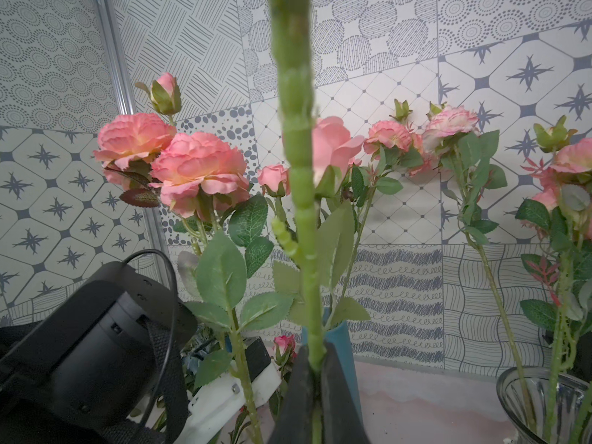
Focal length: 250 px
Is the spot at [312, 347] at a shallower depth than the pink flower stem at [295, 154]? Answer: no
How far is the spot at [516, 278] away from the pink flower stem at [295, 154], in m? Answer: 0.600m
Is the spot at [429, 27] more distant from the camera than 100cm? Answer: no
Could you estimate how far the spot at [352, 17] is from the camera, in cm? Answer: 48.1cm
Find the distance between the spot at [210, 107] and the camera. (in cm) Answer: 65.7cm
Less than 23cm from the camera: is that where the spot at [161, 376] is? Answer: yes
